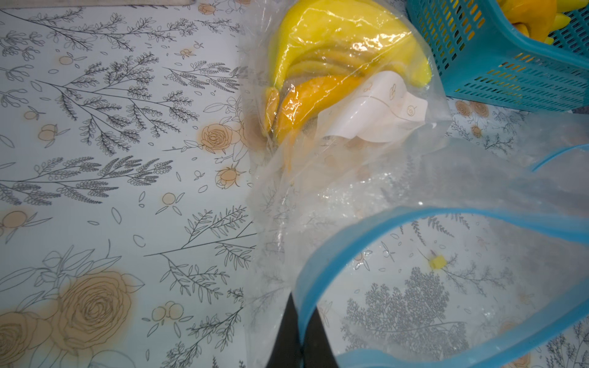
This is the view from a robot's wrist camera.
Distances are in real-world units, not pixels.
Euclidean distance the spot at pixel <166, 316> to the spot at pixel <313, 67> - 22.0 centimetres
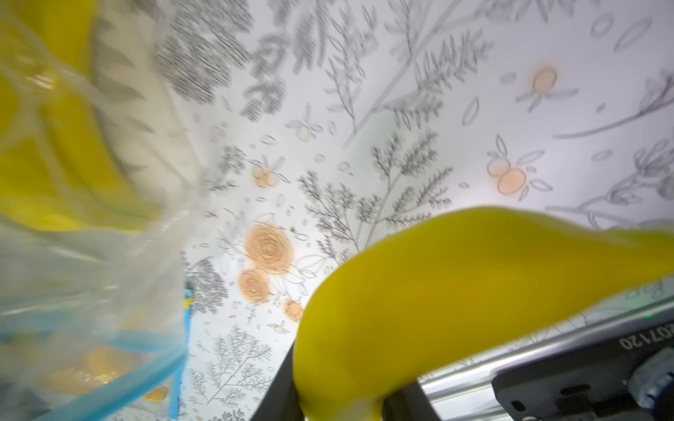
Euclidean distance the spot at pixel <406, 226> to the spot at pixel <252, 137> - 10.8 centimetres
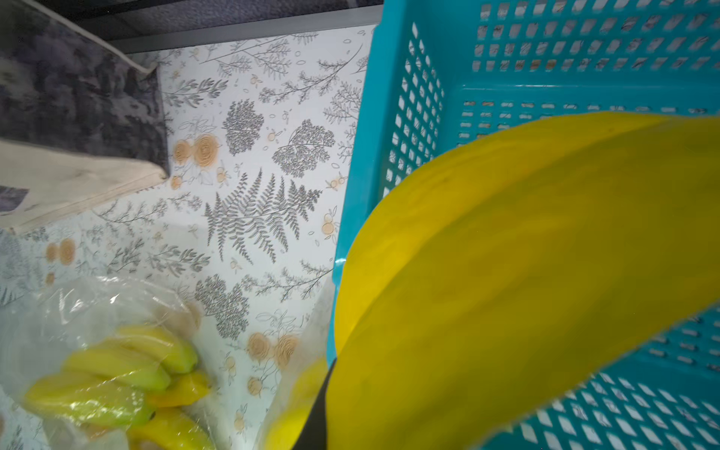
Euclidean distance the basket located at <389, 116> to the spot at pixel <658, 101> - 20.9 centimetres
